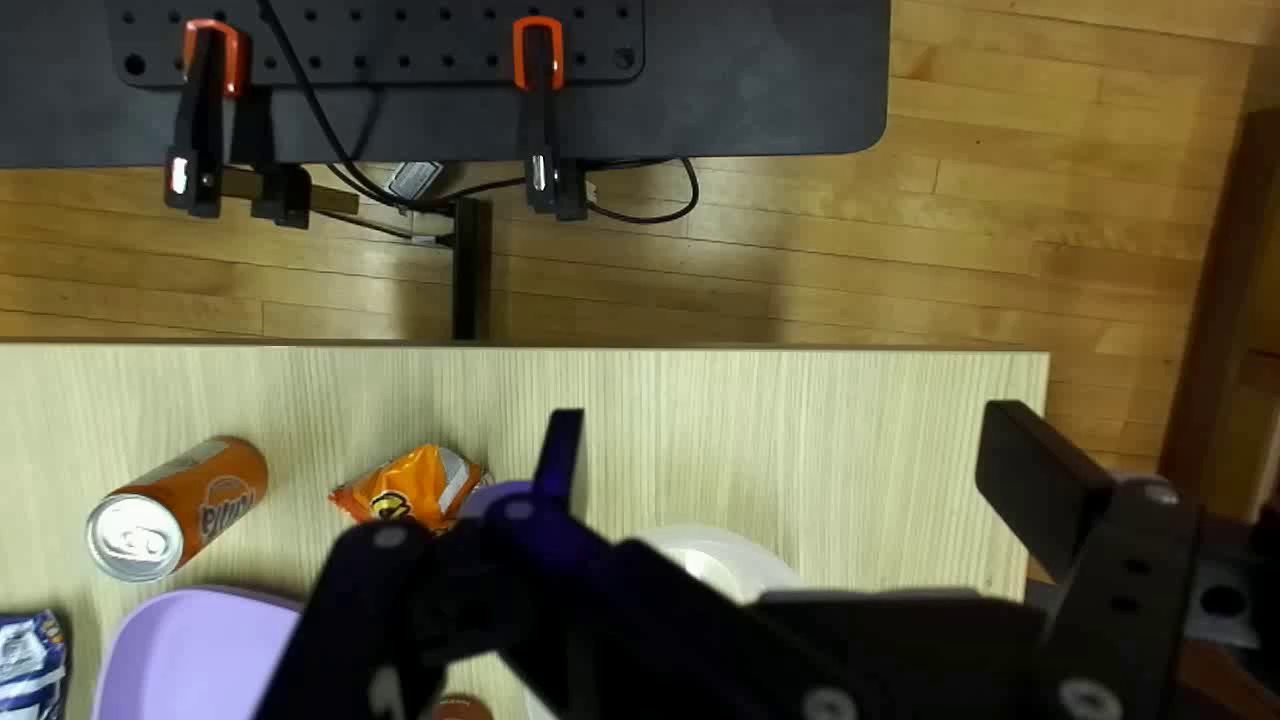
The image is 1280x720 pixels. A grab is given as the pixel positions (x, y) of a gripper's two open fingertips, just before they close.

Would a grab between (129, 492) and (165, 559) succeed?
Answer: No

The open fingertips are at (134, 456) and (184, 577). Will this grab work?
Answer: Yes

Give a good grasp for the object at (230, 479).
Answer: [[126, 464], [209, 567]]

